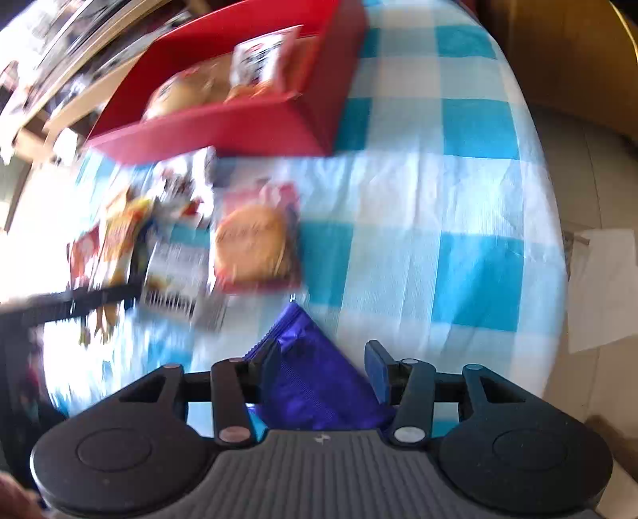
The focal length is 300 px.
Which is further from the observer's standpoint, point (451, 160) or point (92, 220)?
point (92, 220)

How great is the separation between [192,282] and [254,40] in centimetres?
25.4

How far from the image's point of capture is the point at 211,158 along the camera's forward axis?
0.212m

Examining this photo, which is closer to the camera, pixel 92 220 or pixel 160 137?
pixel 160 137

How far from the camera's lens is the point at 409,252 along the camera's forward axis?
172 millimetres

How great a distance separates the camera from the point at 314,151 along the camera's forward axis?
0.638ft

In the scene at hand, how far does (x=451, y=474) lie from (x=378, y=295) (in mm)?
135

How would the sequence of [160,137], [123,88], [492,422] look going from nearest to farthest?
1. [492,422]
2. [160,137]
3. [123,88]

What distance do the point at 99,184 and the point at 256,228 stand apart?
0.304 metres

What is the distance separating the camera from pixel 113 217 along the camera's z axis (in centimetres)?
23.6

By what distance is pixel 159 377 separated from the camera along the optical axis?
7.7 centimetres

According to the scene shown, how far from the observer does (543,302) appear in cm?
13.8

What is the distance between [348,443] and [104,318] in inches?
9.40

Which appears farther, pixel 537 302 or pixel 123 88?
pixel 123 88

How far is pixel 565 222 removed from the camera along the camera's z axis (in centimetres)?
35.1

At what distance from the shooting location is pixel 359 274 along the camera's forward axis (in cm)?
18.0

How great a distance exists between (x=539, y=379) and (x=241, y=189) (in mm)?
247

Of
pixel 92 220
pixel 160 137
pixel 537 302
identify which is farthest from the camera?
pixel 92 220

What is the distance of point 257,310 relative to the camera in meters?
0.196

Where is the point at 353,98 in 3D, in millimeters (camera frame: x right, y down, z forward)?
(25, -143, 206)

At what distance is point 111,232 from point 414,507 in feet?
0.979

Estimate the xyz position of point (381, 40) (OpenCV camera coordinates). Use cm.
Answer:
(5.6, -22.3, 21.0)

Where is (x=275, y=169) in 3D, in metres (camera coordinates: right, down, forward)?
(-0.035, -0.082, 0.214)
